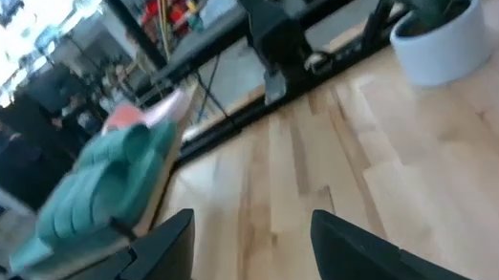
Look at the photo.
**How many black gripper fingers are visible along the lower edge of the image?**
Two black gripper fingers are visible along the lower edge.

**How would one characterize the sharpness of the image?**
Soft and somewhat blurry.

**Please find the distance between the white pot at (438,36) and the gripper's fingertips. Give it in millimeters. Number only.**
393

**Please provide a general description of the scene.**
The photo shows a tilted view of a light wooden surface with a white pot at the upper right and a teal, rounded object at the left. A black bar or rail runs diagonally across the upper part of the view, with a blurred, cluttered background beyond it. The dark tips of a gripper appear at the bottom.

